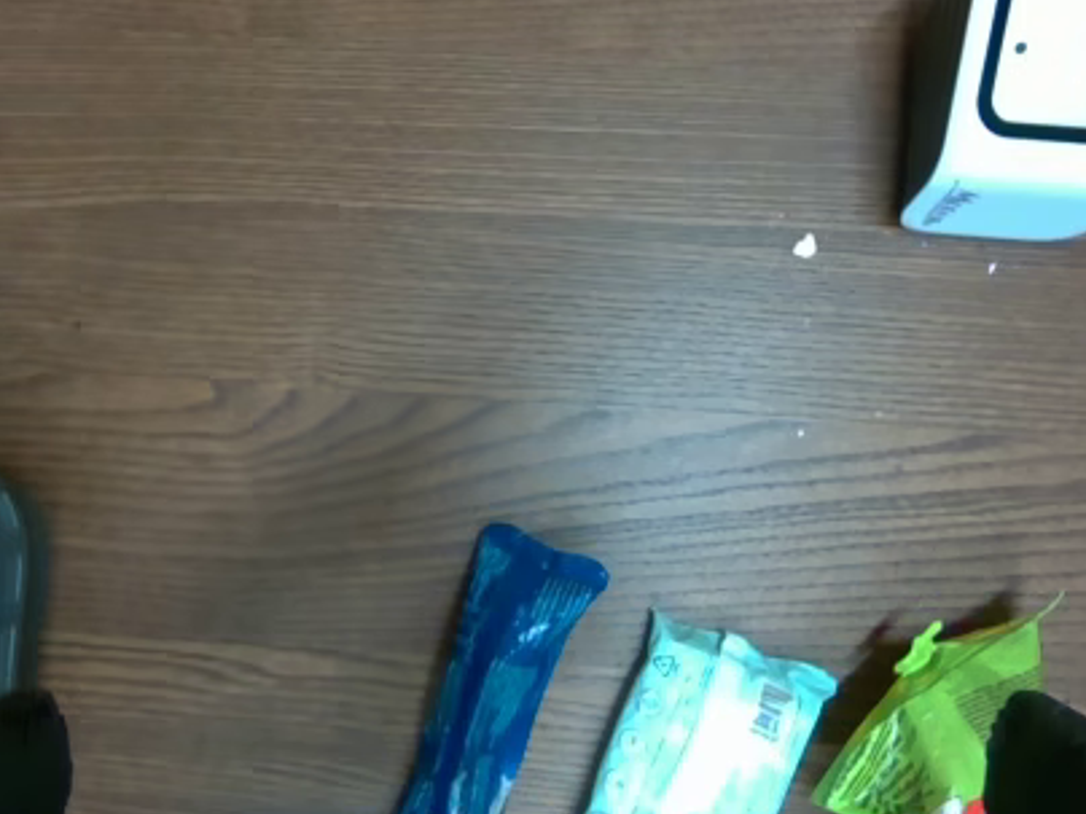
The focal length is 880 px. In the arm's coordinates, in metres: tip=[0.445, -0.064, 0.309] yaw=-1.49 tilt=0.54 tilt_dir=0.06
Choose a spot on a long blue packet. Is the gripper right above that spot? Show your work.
Long blue packet: pixel (538, 586)
Going straight down, the gripper lands at: (503, 566)
Offset right in the image ≈ 0.015 m
Offset up in the image ≈ -0.008 m
Image right, in the arm's axes = (cos(yaw), sin(yaw)) = (cos(-1.49), sin(-1.49)) = (0.081, -0.997)
Image up, in the arm's axes = (-sin(yaw), cos(yaw)) = (0.997, 0.081)
Move = offset right × image right + offset up × image up = 0.015 × (0.081, -0.997) + (-0.008) × (0.997, 0.081) = (-0.007, -0.016) m
Target = tip + move = (0.445, -0.064) + (-0.007, -0.016) = (0.438, -0.080) m
Length of the move = √((-0.007)² + (-0.016)²) = 0.017 m
Lined up (within 0.02 m)? 0.017 < 0.02, so yes
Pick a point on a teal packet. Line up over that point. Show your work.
Teal packet: pixel (721, 707)
Going straight down, the gripper lands at: (503, 566)
Offset right in the image ≈ 0.093 m
Offset up in the image ≈ -0.060 m
Image right, in the arm's axes = (cos(yaw), sin(yaw)) = (cos(-1.49), sin(-1.49)) = (0.081, -0.997)
Image up, in the arm's axes = (-sin(yaw), cos(yaw)) = (0.997, 0.081)
Move = offset right × image right + offset up × image up = 0.093 × (0.081, -0.997) + (-0.060) × (0.997, 0.081) = (-0.052, -0.098) m
Target = tip + move = (0.445, -0.064) + (-0.052, -0.098) = (0.393, -0.162) m
Length of the move = √((-0.052)² + (-0.098)²) = 0.111 m
Already lined up (within 0.02 m)? 0.111 ≥ 0.02, so no
